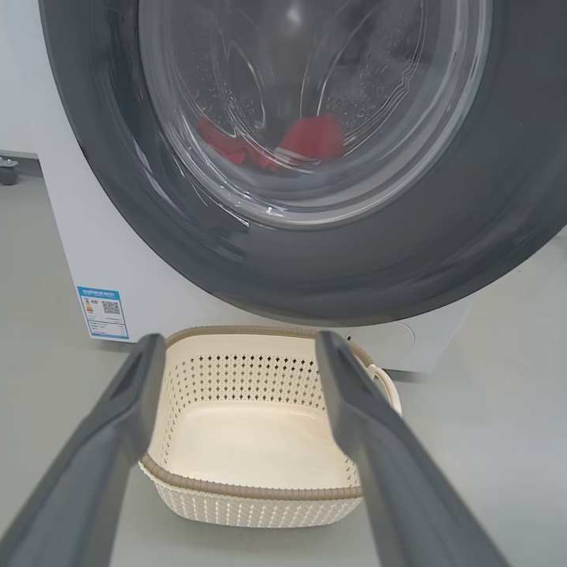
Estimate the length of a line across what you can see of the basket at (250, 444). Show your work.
Actual size ≈ 22.4 cm
Edges: (250, 327), (250, 526)
Apparent size = 526 - 327 = 199 px
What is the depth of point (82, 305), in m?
0.574
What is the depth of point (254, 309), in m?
0.435
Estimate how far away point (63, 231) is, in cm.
49.5
